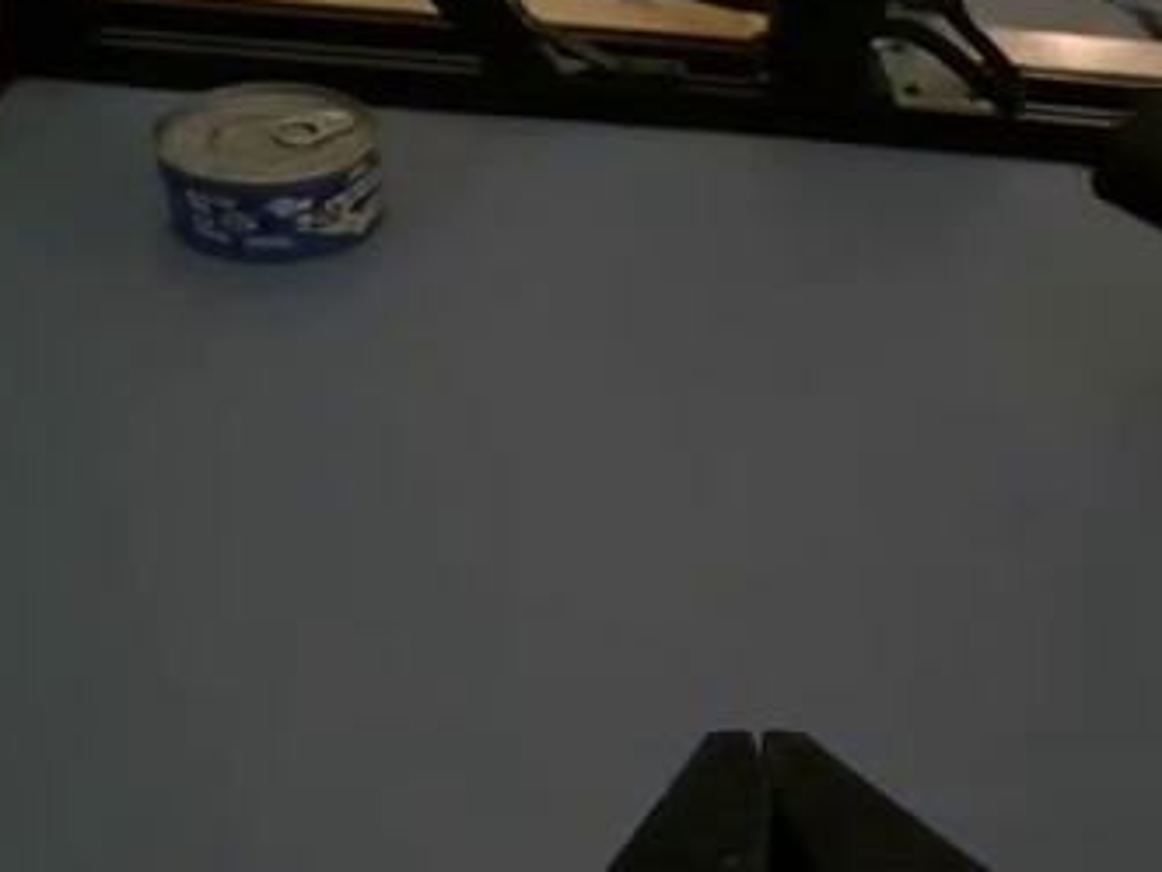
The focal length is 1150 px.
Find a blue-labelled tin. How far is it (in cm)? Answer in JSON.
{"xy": [271, 173], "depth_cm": 41.6}
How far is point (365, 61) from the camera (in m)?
0.535
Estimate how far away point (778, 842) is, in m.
0.083
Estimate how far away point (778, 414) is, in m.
0.387
